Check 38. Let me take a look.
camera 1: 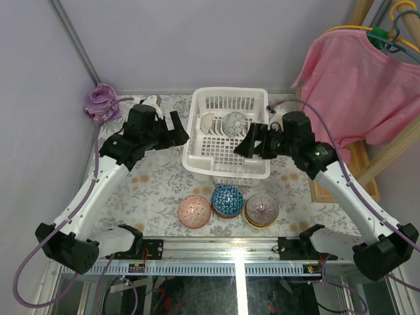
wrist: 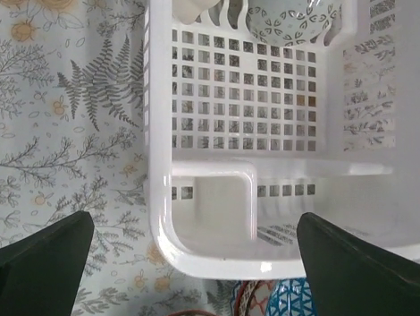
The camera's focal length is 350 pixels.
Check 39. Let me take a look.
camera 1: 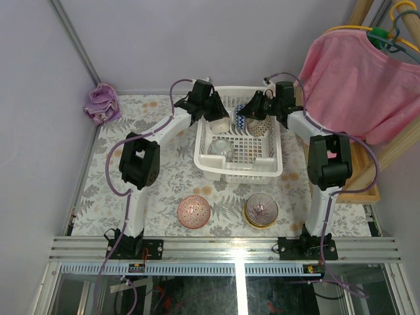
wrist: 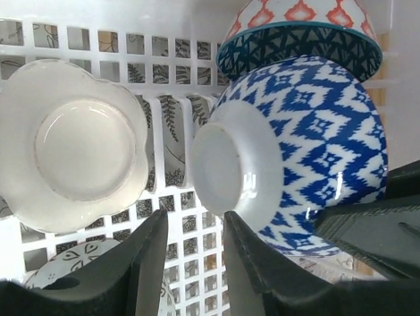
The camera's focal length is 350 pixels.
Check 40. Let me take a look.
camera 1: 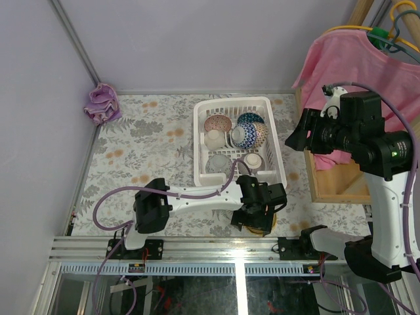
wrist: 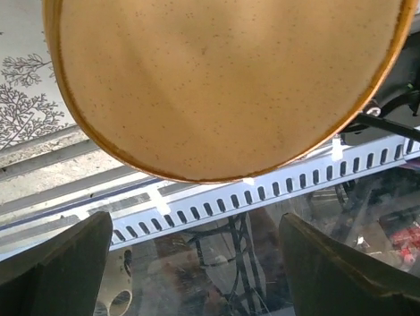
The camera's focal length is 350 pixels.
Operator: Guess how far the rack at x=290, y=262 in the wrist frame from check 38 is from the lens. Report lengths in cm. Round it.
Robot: 29
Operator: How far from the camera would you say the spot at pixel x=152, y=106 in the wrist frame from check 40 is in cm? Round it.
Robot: 14
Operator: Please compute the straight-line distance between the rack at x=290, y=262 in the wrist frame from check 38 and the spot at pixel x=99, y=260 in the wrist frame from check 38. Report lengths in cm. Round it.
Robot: 20
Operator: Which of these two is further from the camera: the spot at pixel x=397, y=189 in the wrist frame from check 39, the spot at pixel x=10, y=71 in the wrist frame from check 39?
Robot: spot at pixel x=10, y=71 in the wrist frame from check 39
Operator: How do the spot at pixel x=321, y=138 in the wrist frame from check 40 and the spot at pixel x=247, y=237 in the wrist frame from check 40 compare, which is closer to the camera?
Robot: spot at pixel x=321, y=138 in the wrist frame from check 40
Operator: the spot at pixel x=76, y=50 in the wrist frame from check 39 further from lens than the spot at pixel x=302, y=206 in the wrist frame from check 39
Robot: Yep
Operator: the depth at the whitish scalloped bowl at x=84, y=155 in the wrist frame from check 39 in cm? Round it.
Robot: 19
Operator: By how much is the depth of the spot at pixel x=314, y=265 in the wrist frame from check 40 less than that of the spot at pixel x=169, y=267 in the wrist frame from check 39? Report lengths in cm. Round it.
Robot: 18
